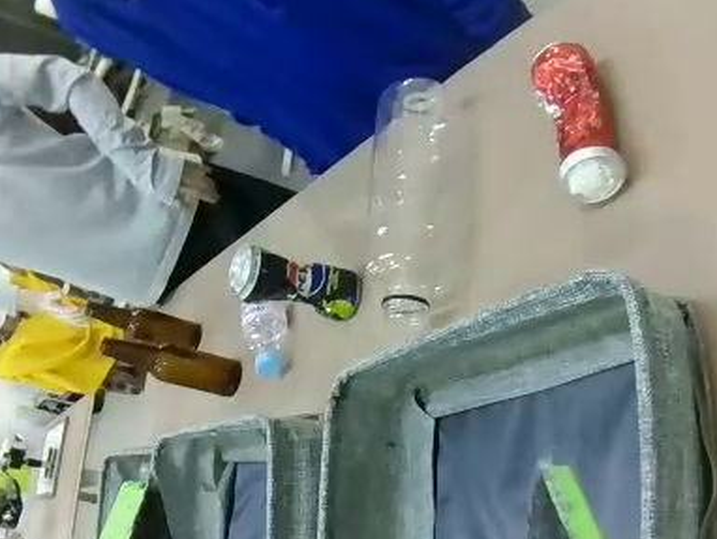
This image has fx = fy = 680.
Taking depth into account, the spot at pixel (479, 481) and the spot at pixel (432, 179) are 10.6 inches apart.
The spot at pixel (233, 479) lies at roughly 31.6 inches from the camera.
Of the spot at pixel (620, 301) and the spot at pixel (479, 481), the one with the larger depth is the spot at pixel (479, 481).
